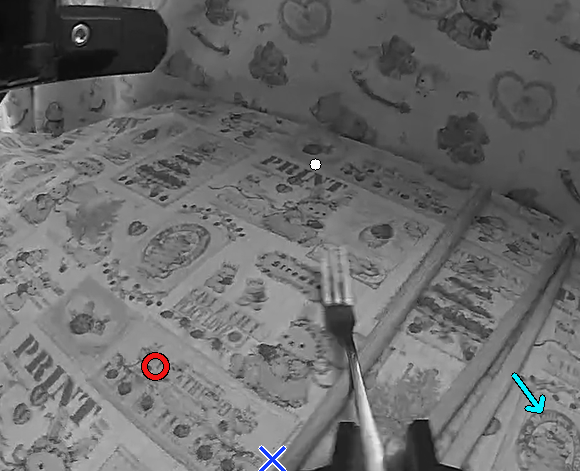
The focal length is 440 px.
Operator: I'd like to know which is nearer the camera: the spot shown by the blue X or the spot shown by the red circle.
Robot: The spot shown by the blue X
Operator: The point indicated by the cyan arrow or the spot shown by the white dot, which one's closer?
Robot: The point indicated by the cyan arrow
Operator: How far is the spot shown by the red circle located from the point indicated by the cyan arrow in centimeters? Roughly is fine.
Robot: 14 cm
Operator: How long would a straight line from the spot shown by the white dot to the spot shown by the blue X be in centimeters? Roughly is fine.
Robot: 17 cm
